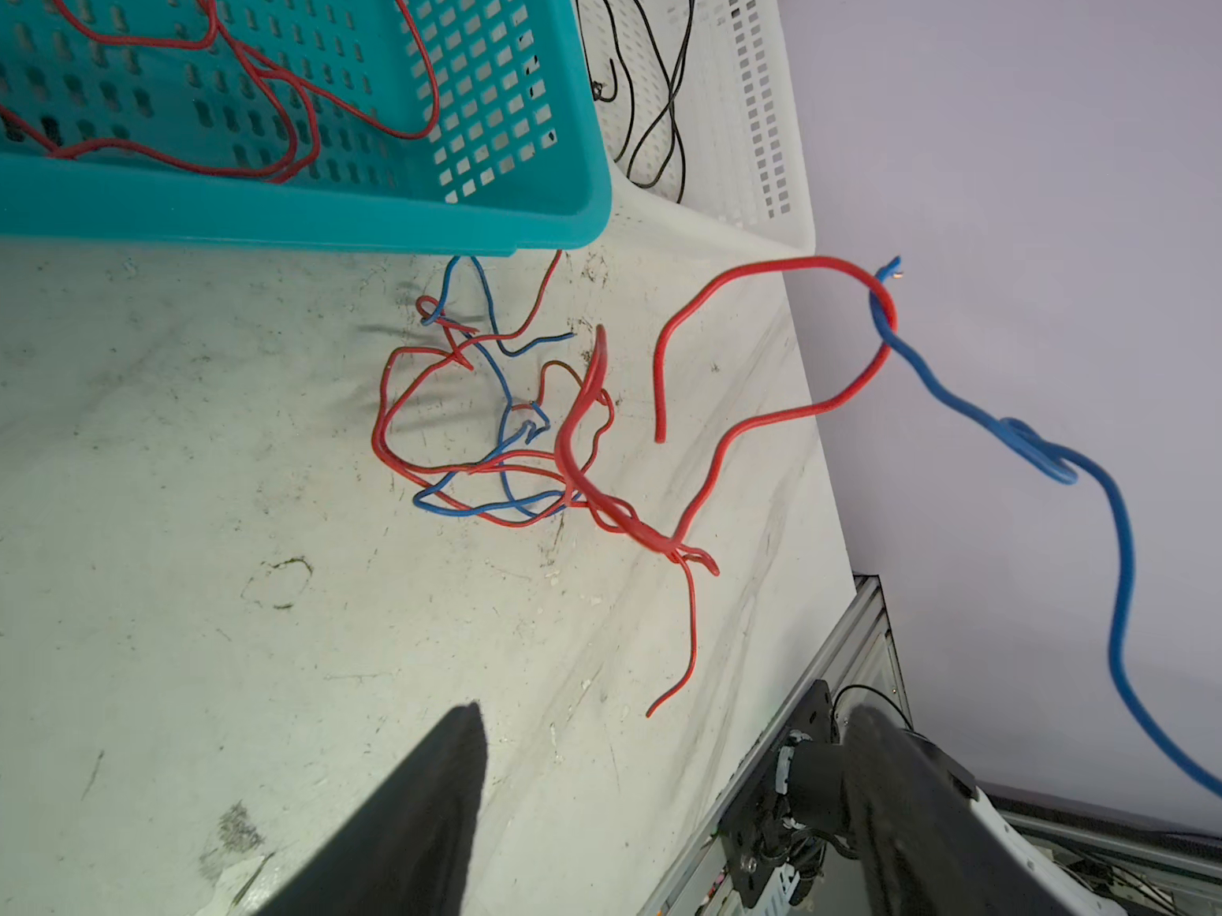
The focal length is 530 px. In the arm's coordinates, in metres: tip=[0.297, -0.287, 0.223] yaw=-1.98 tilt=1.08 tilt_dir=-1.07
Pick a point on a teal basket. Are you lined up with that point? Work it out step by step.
Teal basket: pixel (504, 184)
Spot straight below the gripper: (294, 674)
Offset right in the image ≈ 0.031 m
Offset up in the image ≈ 0.210 m
Image right, in the arm's axes = (cos(yaw), sin(yaw)) = (cos(-1.98), sin(-1.98)) = (-0.398, -0.917)
Image up, in the arm's axes = (-sin(yaw), cos(yaw)) = (0.917, -0.398)
Move = offset right × image right + offset up × image up = 0.031 × (-0.398, -0.917) + 0.210 × (0.917, -0.398) = (0.180, -0.112) m
New position = tip + move = (0.297, -0.287) + (0.180, -0.112) = (0.477, -0.399) m
Distance to move = √(0.180² + (-0.112)²) = 0.212 m
Lined up (within 0.02 m)? 0.212 ≥ 0.02, so no
